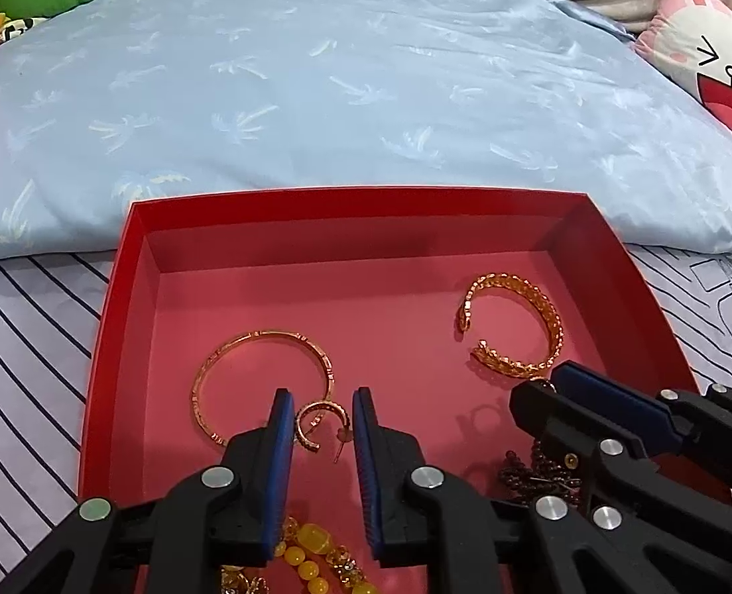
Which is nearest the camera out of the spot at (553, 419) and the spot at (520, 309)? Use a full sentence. Between the spot at (520, 309) and the spot at (553, 419), the nearer to the camera turns out to be the spot at (553, 419).
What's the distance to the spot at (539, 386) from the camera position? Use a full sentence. Looking through the camera, the spot at (539, 386) is about 12.7 cm away.
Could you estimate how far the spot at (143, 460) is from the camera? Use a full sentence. The camera sees the spot at (143, 460) at a depth of 13.7 cm.
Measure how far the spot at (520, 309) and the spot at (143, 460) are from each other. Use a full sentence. Between the spot at (520, 309) and the spot at (143, 460), the distance is 19.6 cm.
